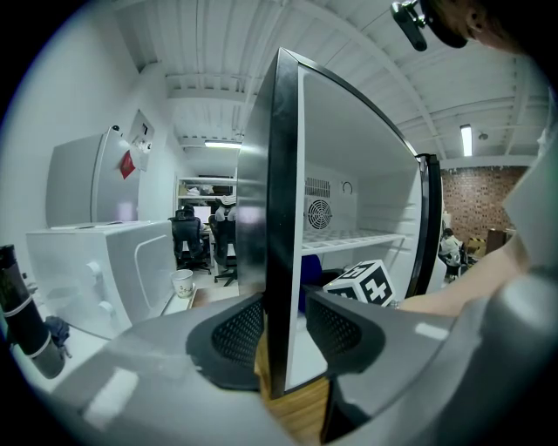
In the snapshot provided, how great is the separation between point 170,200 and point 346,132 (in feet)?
10.521

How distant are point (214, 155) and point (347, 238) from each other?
3.968m

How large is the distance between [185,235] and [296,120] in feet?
7.315

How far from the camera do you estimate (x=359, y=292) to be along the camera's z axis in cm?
15.2

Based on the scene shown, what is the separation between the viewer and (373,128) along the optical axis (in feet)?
0.517

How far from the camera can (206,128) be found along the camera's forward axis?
7.428 feet

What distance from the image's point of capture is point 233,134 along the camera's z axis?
8.540ft

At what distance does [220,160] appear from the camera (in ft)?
10.413

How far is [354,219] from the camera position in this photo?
420 millimetres

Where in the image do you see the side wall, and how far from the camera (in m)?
(284,156), 0.087 m

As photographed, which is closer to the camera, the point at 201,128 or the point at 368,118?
the point at 368,118

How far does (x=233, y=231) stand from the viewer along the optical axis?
1.565m

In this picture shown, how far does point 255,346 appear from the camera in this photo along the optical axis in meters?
0.074

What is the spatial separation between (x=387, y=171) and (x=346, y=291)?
0.357m

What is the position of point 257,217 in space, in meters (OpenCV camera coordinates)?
(-0.022, -0.008, 0.108)

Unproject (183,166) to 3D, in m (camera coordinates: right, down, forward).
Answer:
(-2.622, -1.581, 2.794)

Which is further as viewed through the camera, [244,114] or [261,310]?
[244,114]
